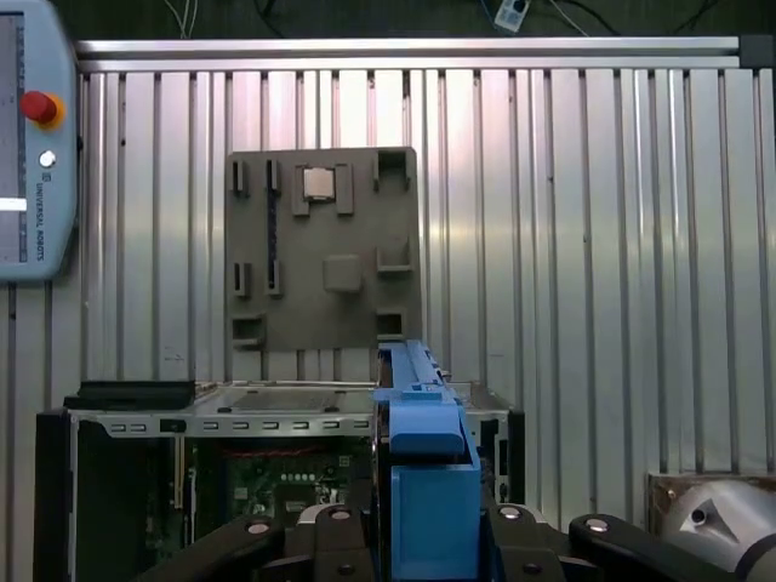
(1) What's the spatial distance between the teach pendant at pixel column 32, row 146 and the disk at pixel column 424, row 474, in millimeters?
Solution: ~571 mm.
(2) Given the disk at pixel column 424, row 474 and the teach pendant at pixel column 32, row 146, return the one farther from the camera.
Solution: The teach pendant.
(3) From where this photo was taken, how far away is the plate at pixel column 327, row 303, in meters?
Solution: ~0.520 m.
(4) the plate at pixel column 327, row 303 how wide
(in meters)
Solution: ~0.209 m.
